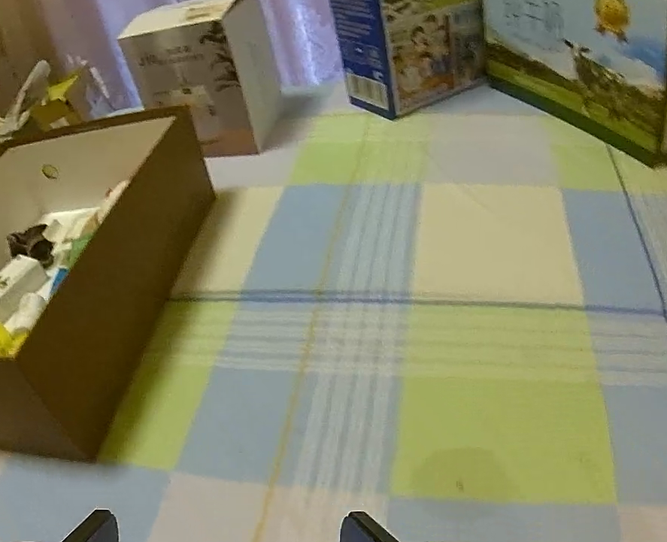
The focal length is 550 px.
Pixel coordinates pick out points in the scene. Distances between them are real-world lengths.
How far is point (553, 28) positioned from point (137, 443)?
625 mm

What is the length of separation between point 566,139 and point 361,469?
1.577 feet

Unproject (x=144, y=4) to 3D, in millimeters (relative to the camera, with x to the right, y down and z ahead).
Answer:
(-534, -857, 1552)

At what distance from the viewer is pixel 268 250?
20.51 inches

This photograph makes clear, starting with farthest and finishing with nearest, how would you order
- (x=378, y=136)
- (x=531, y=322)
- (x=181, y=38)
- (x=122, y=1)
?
(x=122, y=1) > (x=378, y=136) > (x=181, y=38) > (x=531, y=322)

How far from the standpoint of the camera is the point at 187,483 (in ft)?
1.108

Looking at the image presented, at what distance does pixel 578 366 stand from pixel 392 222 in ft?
0.726

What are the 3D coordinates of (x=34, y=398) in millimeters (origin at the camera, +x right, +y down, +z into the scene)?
(-182, 73, 304)

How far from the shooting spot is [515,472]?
0.321 meters

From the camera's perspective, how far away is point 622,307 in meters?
0.417

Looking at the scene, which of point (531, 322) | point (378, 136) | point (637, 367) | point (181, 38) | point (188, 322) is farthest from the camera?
point (378, 136)

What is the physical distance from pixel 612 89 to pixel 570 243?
0.748 ft

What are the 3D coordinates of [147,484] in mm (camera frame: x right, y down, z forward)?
(-122, 140, 340)

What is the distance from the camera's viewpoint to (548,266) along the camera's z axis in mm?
463

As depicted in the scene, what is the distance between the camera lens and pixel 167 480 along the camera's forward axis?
0.341m

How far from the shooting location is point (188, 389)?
40.4cm

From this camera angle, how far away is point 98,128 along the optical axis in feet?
1.824

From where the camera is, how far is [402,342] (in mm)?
416

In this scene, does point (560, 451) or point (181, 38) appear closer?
point (560, 451)

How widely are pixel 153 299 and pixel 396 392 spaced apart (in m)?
0.218

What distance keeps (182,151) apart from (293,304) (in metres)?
0.187

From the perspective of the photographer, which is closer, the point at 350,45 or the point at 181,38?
the point at 181,38

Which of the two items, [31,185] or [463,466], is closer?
[463,466]
